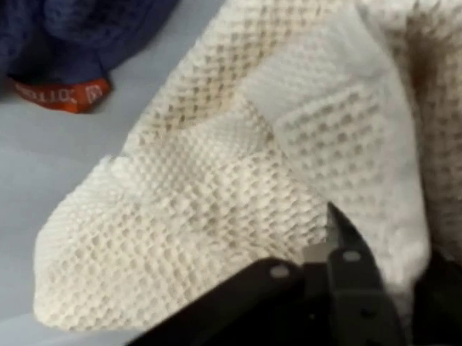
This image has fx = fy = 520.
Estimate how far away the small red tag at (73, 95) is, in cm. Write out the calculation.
True span ≈ 3.2 cm
Endpoints: (20, 96), (106, 95)
Span in pixels = √((106 - 20)² + (96 - 95)²) = 86 px
Depth = focal length · true span / span in pixels = 520 · 3.2 / 86 = 19.3 cm
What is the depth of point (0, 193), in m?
0.22
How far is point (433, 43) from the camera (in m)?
0.12
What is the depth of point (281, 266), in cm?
11.9
